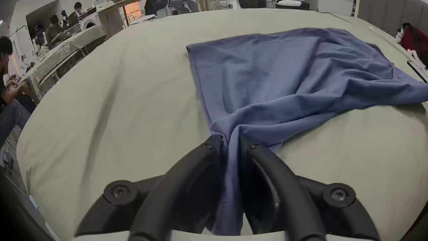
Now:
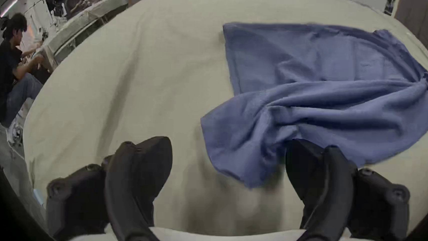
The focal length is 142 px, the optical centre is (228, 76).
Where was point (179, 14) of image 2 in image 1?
[152, 42]
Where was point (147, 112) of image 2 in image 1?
[127, 115]
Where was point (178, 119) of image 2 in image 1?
[150, 116]
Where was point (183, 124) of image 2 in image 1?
[153, 119]
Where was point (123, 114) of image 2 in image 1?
[109, 119]
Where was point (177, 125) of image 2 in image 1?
[149, 120]
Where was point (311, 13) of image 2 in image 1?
[265, 28]
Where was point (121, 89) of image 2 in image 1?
[107, 103]
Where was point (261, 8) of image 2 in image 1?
[221, 31]
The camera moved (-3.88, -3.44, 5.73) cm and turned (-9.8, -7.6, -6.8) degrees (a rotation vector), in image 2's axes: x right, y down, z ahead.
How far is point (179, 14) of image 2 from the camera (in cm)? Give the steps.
Match in image 1: (152, 42)
Lens distortion: too large to triangulate
Depth by eye: about 39.8 cm
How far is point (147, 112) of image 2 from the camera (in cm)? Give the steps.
Match in image 1: (127, 115)
Lens distortion: too large to triangulate
Depth by eye: about 15.4 cm
